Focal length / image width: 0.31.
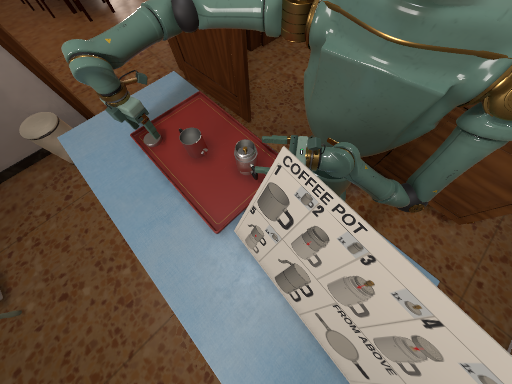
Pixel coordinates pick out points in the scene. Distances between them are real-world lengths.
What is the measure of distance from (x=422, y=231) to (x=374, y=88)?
1.364 m

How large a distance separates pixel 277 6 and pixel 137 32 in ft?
1.118

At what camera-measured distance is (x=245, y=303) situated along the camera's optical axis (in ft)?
1.468

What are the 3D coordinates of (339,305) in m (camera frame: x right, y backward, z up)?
(0.156, -0.334, -0.212)

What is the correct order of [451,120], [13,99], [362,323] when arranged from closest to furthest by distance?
[362,323] < [451,120] < [13,99]

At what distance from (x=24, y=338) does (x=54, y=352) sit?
0.226 meters

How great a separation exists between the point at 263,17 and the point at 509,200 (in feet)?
4.727

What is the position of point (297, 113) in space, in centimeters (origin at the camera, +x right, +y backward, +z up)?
(40.6, -175.6, 76.9)

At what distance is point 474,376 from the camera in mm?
223

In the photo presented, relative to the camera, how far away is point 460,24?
289 mm

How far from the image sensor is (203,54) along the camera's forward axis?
1.483m

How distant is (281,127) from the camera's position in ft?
5.549

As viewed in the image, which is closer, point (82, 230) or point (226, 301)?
point (226, 301)

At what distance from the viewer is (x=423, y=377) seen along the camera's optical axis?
0.877ft

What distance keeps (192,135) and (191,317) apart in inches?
20.68

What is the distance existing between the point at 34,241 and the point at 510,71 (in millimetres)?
2365

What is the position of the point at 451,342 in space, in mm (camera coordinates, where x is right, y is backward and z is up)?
(249, -228, -191)

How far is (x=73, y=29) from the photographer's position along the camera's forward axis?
8.049 feet

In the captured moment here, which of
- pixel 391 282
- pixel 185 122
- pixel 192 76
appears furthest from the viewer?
pixel 192 76

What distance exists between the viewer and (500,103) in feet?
1.082

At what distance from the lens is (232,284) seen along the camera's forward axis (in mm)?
465

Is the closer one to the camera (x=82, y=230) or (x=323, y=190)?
(x=323, y=190)

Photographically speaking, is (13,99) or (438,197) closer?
(438,197)
